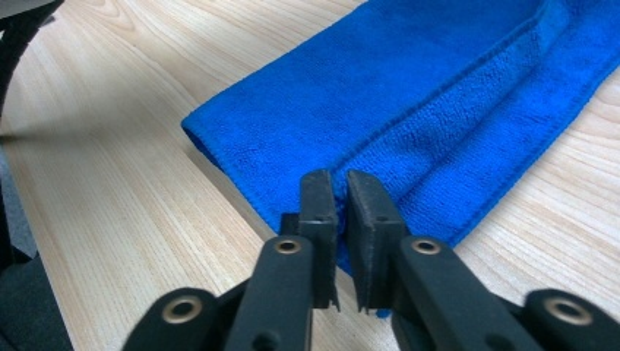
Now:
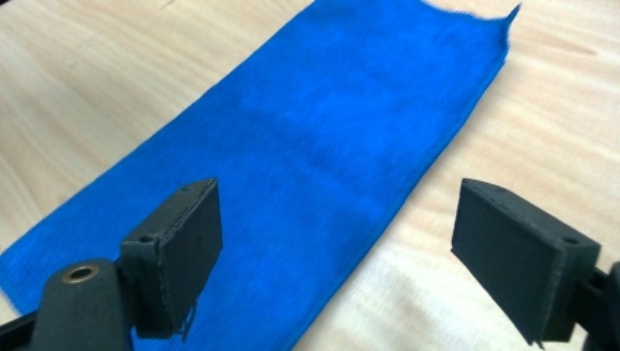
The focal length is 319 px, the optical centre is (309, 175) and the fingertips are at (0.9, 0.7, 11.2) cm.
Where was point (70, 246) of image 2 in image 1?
[248, 113]
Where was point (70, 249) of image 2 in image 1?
[249, 114]
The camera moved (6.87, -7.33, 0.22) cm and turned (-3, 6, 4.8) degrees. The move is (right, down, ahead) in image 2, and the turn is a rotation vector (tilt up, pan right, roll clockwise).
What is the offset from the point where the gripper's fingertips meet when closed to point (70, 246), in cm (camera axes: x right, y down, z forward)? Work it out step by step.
Match in image 1: (248, 113)
Lens distortion: small
Without the rotation = (248, 113) rotated by (3, -6, -4.8) degrees = (206, 101)
Disparity in y = 101 − 246 = -145 px
Pixels from centre = 101 − 175 = -74 px
Depth = (focal length × move down − pixels from centre × move ahead) / disparity = (319 × (-7.33) − (-74) × 0.22) / (-145) = (-2338.27 − (-16.28)) / (-145) = -2321.99 / (-145) = 16.0 cm
Right of the camera = (x − centre x) × depth / focal length = (70 − 309) × 16.0 / 319 = -12.0 cm
Down from the camera = (y − centre y) × depth / focal length = (246 − 175) × 16.0 / 319 = 3.6 cm
Offset = (right, down, depth) − fingertips = (-12.0, 3.6, 16.0) − (0.9, 0.7, 11.2) = (-12.9, 2.9, 4.8) cm
Is that point where the fingertips would close? no
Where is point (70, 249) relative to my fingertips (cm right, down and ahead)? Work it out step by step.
Match in image 1: (249, 114)
Lens distortion: small
Without the rotation = (249, 114) rotated by (3, -6, -4.8) degrees = (207, 102)
Disparity in y = 102 − 249 = -147 px
Pixels from centre = 102 − 175 = -73 px
Depth = (focal length × move down − pixels from centre × move ahead) / disparity = (319 × (-7.33) − (-73) × 0.22) / (-147) = (-2338.27 − (-16.06)) / (-147) = -2322.21 / (-147) = 15.8 cm
Right of the camera = (x − centre x) × depth / focal length = (70 − 309) × 15.8 / 319 = -11.8 cm
Down from the camera = (y − centre y) × depth / focal length = (249 − 175) × 15.8 / 319 = 3.7 cm
Offset = (right, down, depth) − fingertips = (-11.8, 3.7, 15.8) − (0.9, 0.7, 11.2) = (-12.7, 3.0, 4.6) cm
Is that point where the fingertips would close? no
